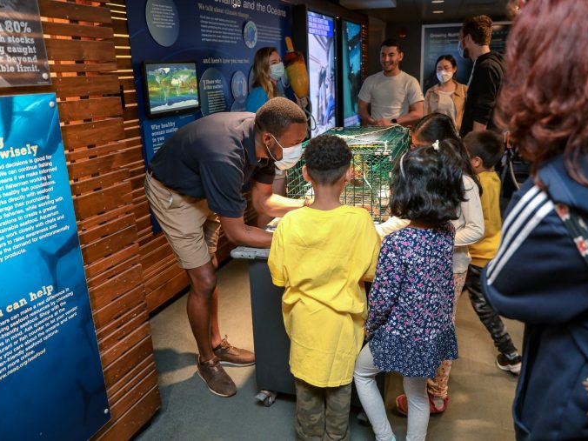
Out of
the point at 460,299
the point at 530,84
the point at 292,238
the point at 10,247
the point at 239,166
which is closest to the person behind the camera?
the point at 530,84

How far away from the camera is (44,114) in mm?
1636

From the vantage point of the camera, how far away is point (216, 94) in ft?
13.2

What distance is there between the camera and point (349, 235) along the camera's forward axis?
1786 millimetres

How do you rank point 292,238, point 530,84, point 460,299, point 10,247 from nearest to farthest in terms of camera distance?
point 530,84, point 10,247, point 292,238, point 460,299

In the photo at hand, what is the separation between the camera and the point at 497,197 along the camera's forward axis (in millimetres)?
2553

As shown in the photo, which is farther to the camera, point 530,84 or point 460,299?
point 460,299

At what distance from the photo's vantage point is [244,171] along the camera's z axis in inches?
97.4

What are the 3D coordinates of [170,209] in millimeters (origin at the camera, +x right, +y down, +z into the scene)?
(-643, -59, 2544)

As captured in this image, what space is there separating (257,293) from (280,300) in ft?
0.38

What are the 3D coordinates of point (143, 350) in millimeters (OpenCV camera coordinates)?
(-704, 608, 2269)

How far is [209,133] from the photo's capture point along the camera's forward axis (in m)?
2.30

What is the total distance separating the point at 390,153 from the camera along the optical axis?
2.24 meters

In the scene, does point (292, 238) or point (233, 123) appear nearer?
point (292, 238)

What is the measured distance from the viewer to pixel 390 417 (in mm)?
2343

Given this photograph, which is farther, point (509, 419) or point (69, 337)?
point (509, 419)

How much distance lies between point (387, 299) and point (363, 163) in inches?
29.4

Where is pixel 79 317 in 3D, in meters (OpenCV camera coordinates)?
(-0.82, 0.37, 1.86)

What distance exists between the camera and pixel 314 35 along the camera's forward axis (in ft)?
19.4

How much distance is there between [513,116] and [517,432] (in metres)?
0.66

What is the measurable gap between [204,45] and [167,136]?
92 centimetres

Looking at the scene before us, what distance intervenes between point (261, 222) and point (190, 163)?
547 millimetres

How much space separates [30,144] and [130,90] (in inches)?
63.4
